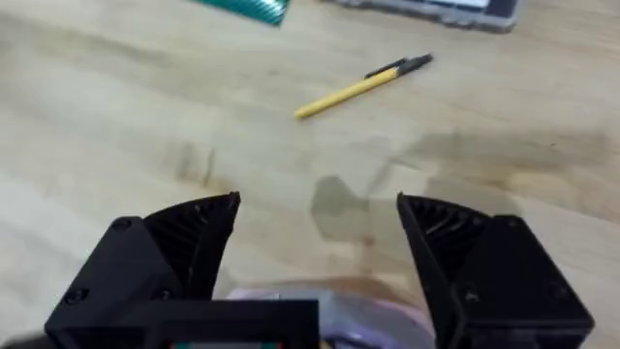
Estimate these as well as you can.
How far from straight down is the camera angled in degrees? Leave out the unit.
18
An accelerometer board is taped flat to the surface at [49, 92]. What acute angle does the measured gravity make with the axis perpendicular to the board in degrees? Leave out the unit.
0
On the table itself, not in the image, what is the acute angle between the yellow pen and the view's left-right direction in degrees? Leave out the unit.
20
